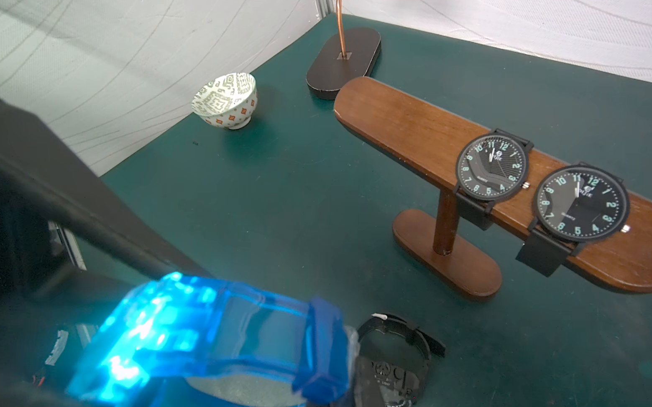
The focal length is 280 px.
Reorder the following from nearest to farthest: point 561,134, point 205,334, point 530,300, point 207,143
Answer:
1. point 205,334
2. point 530,300
3. point 561,134
4. point 207,143

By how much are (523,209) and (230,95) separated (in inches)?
21.00

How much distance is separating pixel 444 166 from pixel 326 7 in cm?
71.7

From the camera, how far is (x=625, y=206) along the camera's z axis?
134 millimetres

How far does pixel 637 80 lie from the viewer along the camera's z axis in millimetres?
398

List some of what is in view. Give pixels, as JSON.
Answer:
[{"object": "bowl", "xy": [226, 101]}]

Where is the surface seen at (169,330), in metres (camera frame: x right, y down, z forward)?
(-0.034, 0.026, 0.063)

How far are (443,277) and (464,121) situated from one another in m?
0.16

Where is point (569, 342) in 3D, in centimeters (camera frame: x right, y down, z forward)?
(21.8, 11.6, 23.6)

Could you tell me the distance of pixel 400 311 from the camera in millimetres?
285

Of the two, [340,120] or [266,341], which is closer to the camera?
[266,341]

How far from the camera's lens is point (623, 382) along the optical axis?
211 millimetres

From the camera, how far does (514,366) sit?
0.772ft

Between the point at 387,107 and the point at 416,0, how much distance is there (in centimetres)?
49.6

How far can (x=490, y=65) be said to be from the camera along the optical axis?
1.626 ft

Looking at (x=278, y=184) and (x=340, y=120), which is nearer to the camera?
(x=340, y=120)

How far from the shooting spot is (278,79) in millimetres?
628

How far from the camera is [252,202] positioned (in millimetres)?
425
